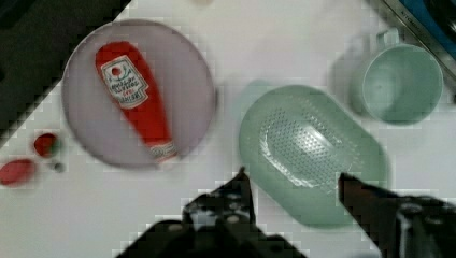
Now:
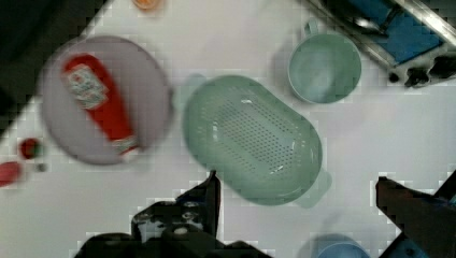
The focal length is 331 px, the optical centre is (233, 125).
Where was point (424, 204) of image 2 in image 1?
on the gripper
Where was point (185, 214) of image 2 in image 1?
on the gripper
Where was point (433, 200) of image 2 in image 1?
on the gripper
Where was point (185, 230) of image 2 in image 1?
on the gripper
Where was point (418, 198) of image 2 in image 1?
on the gripper
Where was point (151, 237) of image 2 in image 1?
on the gripper
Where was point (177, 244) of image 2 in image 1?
on the gripper
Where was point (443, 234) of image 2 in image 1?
on the gripper
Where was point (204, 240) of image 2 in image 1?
on the gripper
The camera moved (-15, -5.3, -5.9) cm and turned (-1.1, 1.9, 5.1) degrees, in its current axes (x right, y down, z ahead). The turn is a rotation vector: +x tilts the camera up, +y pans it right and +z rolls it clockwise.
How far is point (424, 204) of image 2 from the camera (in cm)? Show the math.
Same point in image 1: it moves with the camera, so can't triangulate
Depth by eye ≈ 13.3 cm
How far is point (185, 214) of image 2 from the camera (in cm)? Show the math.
Same point in image 1: it moves with the camera, so can't triangulate
Depth by eye ≈ 11.3 cm
